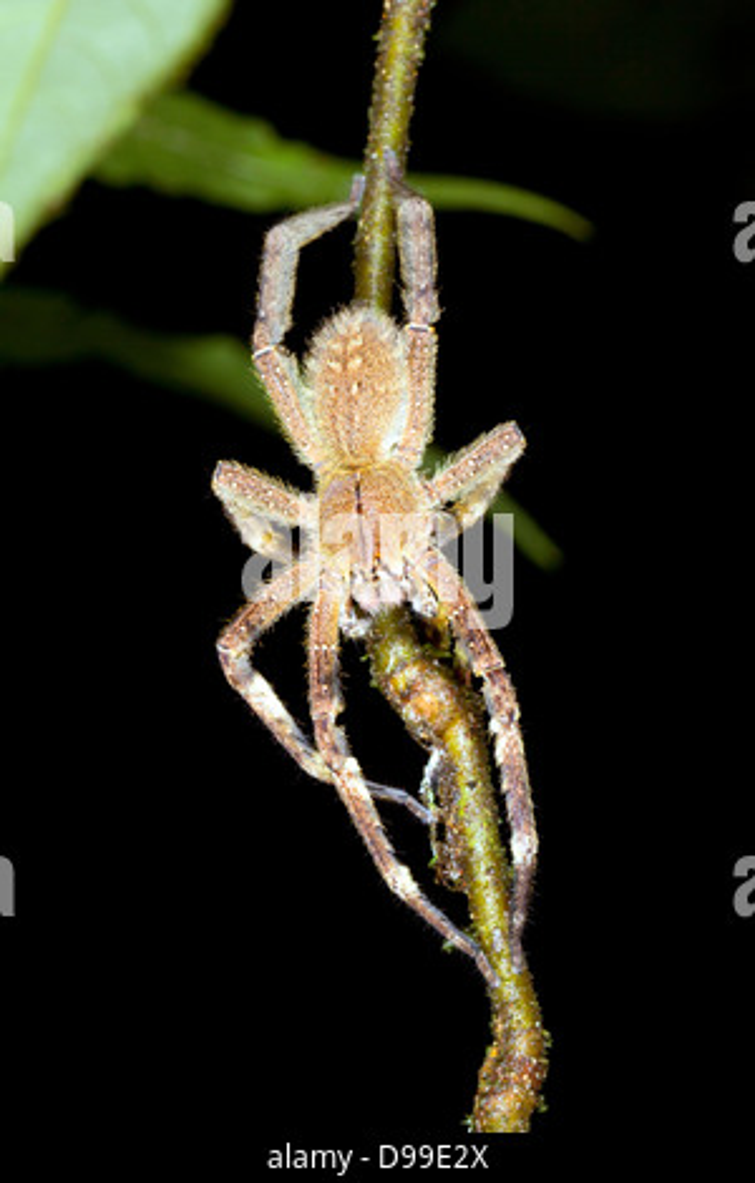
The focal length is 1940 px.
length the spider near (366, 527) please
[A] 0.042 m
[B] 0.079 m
B
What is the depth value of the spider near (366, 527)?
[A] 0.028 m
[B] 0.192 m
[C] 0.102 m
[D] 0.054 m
B
